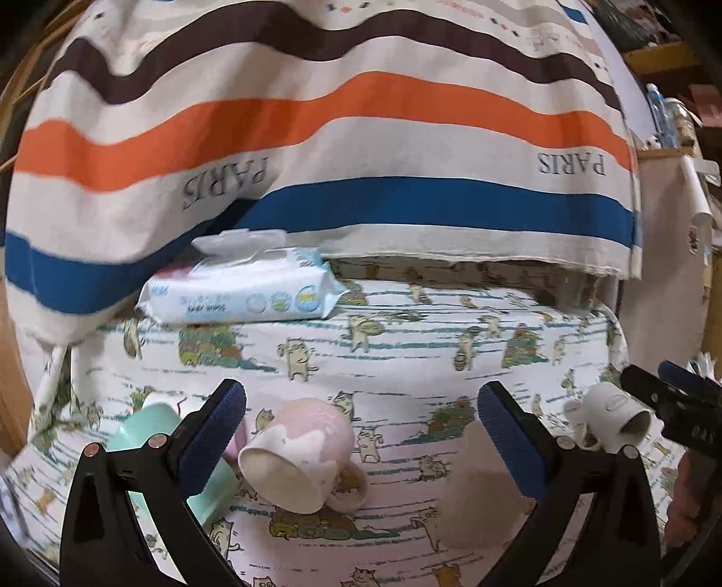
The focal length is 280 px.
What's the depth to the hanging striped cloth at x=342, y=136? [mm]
273
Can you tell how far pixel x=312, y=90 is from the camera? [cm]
28.0
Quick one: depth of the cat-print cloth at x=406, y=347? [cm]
29.9
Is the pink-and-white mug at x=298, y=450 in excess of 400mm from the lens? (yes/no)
No.
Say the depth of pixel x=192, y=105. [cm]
17.0
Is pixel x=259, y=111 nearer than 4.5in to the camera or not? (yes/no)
No.
